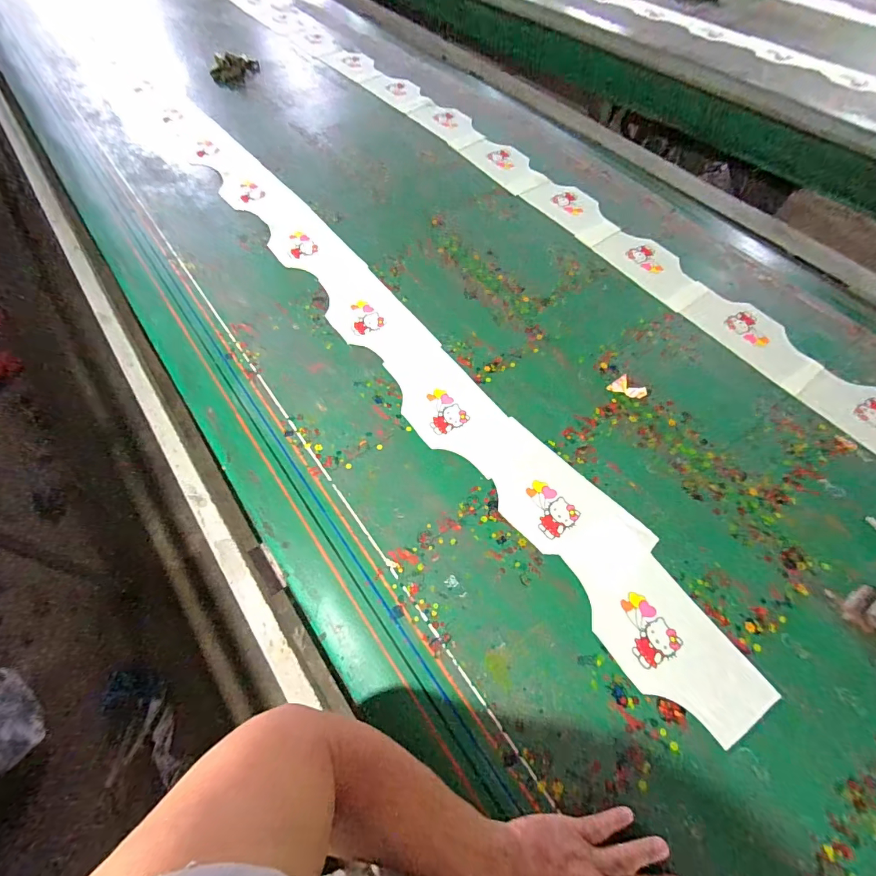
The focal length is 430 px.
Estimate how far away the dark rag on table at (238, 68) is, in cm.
128.7
